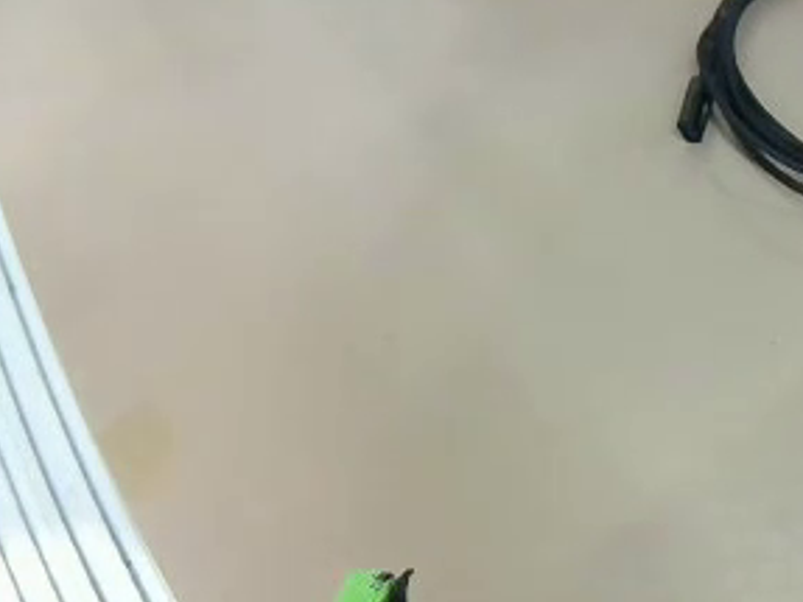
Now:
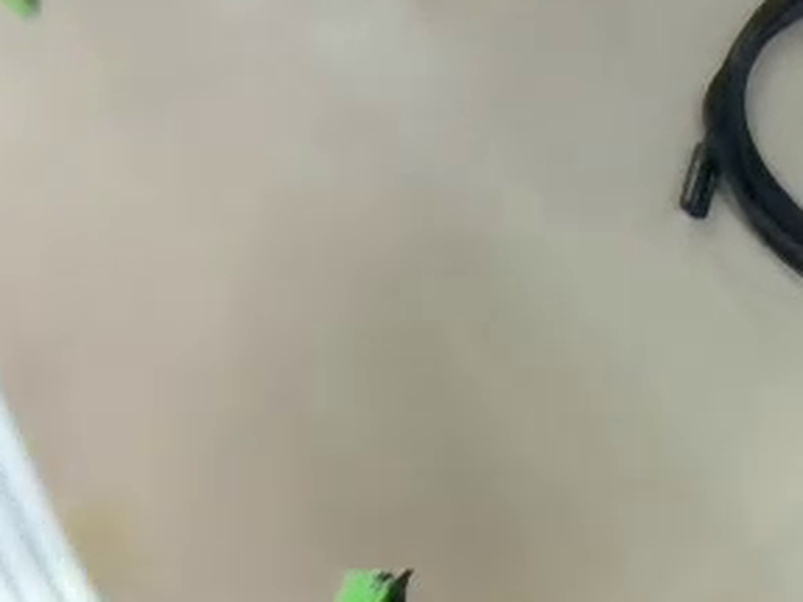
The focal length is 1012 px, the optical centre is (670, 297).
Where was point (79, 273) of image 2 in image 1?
[127, 211]
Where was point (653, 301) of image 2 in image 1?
[652, 211]
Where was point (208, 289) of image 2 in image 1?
[246, 218]
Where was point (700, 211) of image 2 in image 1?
[695, 136]
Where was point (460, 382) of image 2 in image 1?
[475, 285]
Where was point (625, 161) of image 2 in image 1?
[626, 98]
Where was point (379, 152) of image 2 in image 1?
[406, 99]
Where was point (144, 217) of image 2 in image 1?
[190, 161]
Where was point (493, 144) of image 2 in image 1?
[509, 88]
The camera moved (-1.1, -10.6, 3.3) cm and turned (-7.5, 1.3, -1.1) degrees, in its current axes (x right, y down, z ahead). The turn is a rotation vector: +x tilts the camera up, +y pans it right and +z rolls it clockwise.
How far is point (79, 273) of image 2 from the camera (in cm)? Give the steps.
Same point in image 1: (127, 211)
Lens distortion: too large to triangulate
Estimated depth ≈ 45.6 cm
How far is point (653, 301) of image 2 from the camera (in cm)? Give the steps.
Same point in image 1: (652, 211)
Lens distortion: small
With the camera's turn undone = (652, 211) rotated by (7.5, -1.3, 1.1) degrees = (631, 75)
Shift in y = 75 - 301 = -226 px
Pixels from centre = 75 - 297 = -222 px
Depth = (focal length * move down - pixels from centre * move ahead) / shift = (1012 * (-10.6) - (-222) * 3.3) / (-226) = (-10727.2 - (-732.6)) / (-226) = -9994.6 / (-226) = 44.2 cm
